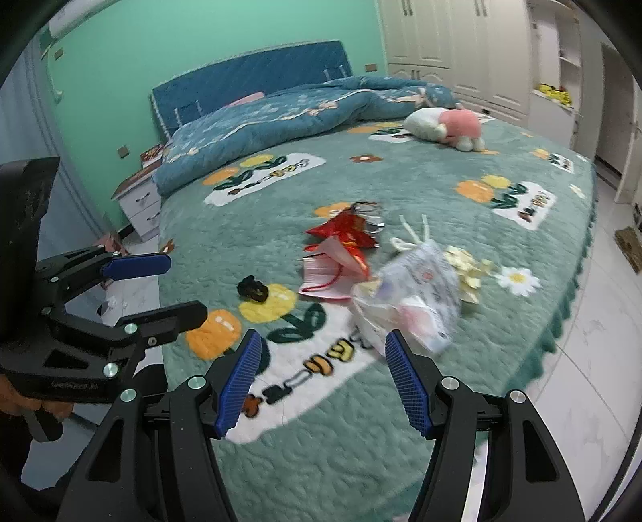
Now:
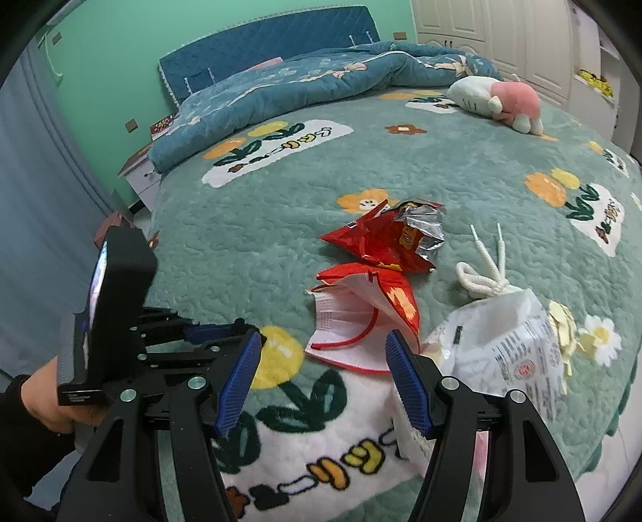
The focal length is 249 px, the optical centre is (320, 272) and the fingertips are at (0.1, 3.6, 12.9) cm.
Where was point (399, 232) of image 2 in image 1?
[353, 222]
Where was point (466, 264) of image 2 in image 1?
[397, 238]
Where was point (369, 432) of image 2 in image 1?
[342, 334]
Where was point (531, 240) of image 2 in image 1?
[452, 223]
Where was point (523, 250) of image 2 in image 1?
[444, 230]
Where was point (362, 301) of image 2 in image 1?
[333, 261]
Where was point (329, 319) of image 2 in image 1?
[312, 275]
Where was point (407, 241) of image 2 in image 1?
[358, 227]
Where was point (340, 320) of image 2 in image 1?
[319, 274]
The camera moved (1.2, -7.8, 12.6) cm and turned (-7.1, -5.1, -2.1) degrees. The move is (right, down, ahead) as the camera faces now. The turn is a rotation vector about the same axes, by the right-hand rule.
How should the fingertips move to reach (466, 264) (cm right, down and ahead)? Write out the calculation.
Match in image 1: (397, 238)
Lens distortion: noticeable, but triangulation still works here
With the camera's turn undone = (397, 238) rotated by (7.1, 5.1, 2.1) degrees = (426, 208)
Parallax in y = 208 - 264 = -56 px
Pixels from centre = 208 - 272 = -64 px
Depth = (focal length × move down - pixels from centre × move ahead) / parallax = (249 × (-7.8) - (-64) × 12.6) / (-56) = (-1942.2 - (-806.4)) / (-56) = -1135.8 / (-56) = 20.3 cm
Right of the camera ≈ 13.6 cm
Down from the camera ≈ -0.7 cm
Offset = (right, down, depth) - fingertips = (13.6, -0.7, 20.3) - (0.1, 3.6, 12.9) = (13.5, -4.3, 7.4) cm
Between the fingers? no
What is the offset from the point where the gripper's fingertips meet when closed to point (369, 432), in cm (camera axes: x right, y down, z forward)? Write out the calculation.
Match in image 1: (342, 334)
Lens distortion: too large to triangulate
Depth ≈ 15.0 cm
Right of the camera ≈ 3.5 cm
Down from the camera ≈ 11.6 cm
Offset = (right, down, depth) - fingertips = (3.5, 11.6, 15.0) - (0.1, 3.6, 12.9) = (3.4, 8.0, 2.1) cm
Between the fingers? no
